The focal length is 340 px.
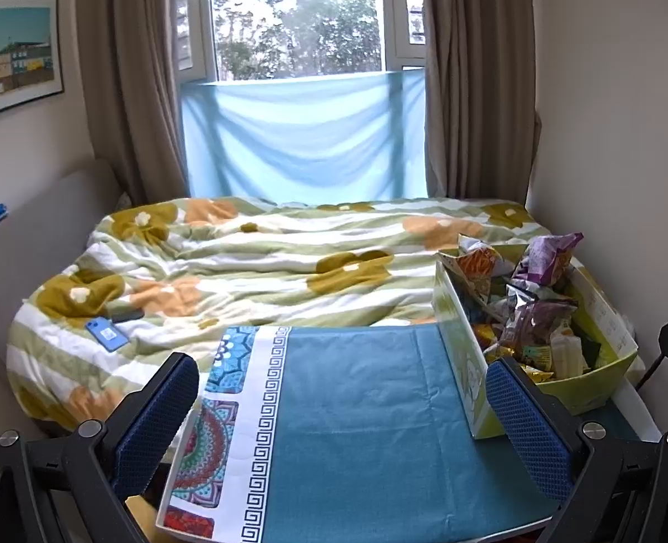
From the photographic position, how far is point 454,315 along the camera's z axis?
1.478 ft

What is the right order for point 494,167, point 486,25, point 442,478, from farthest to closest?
point 494,167, point 486,25, point 442,478

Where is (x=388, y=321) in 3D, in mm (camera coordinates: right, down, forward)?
(133, 122, 821)

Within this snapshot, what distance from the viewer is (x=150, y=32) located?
1.037 metres

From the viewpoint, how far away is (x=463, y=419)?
1.355 feet

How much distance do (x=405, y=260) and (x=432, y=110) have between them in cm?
72.3

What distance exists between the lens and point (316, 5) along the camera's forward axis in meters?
1.216

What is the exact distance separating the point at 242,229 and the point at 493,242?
2.984ft

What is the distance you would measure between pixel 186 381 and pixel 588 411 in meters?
0.529

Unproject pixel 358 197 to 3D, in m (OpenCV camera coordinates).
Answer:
(0.120, -0.370, 1.686)

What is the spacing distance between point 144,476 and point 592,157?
1391 mm

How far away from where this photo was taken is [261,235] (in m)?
1.203

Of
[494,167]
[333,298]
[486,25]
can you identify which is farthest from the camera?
[494,167]

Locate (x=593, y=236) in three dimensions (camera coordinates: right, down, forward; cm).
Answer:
(95.1, -12.0, 99.1)

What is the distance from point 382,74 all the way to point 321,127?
0.387 metres

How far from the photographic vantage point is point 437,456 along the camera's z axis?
14.77 inches

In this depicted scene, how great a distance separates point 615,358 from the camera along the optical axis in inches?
14.04

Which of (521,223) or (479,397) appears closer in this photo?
(479,397)

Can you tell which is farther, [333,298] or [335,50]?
[335,50]

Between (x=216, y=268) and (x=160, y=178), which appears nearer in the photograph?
(x=216, y=268)

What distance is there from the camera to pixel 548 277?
0.446m

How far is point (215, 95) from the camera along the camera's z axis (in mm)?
1412

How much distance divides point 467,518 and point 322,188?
154.5 centimetres
